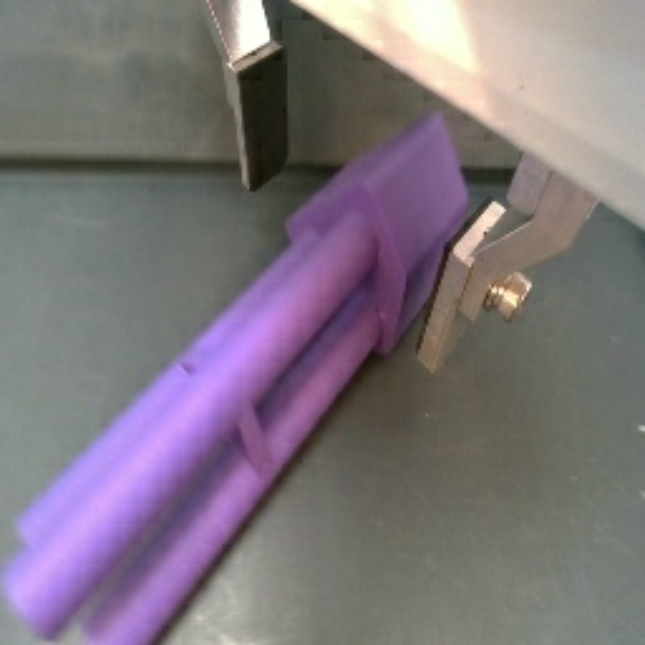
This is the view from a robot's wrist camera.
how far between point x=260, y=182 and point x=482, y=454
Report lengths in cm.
12.1
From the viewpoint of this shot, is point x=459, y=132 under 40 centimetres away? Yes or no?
Yes
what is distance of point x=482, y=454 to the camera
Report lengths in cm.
13.8
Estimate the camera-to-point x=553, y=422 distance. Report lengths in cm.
14.5
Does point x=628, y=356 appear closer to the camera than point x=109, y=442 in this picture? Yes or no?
No
